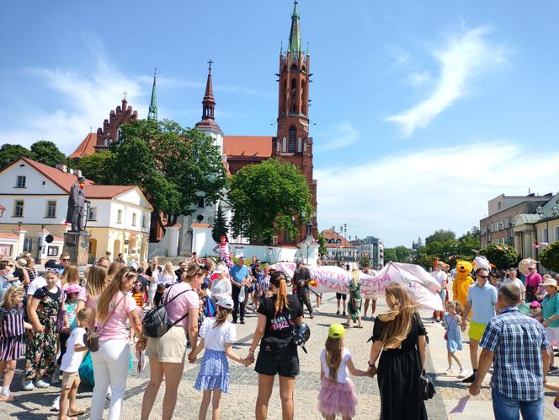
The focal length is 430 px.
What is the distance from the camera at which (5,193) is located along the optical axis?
42594mm

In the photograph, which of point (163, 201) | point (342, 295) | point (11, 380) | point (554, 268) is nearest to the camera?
point (11, 380)

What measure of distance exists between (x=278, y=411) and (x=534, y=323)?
3492mm

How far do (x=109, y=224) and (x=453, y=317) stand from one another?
40.6 metres

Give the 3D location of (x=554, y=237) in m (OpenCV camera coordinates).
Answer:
(28.46, 2.83, 44.34)

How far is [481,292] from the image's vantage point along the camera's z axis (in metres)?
7.35

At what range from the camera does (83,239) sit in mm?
20547

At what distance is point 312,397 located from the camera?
6.46 m

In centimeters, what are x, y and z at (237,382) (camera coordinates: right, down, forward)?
(-69, 286, 712)

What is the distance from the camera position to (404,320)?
4.06m

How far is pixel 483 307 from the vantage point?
7227mm

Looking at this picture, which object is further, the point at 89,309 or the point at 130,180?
the point at 130,180

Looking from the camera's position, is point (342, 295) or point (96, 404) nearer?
point (96, 404)

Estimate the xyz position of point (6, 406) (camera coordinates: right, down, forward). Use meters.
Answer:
(-3.65, 2.63, 5.73)

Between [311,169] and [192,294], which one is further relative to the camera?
[311,169]

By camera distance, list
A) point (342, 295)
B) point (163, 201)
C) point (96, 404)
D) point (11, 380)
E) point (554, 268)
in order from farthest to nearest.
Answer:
point (163, 201)
point (554, 268)
point (342, 295)
point (11, 380)
point (96, 404)

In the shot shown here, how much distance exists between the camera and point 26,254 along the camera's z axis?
10477 mm

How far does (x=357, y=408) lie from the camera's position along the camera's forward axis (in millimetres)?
5953

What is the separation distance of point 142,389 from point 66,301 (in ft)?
5.90

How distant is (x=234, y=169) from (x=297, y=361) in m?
75.7

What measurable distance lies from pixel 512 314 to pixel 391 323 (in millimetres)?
1083

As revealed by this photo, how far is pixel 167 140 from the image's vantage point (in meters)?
51.0

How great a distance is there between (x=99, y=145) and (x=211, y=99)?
21.5 metres
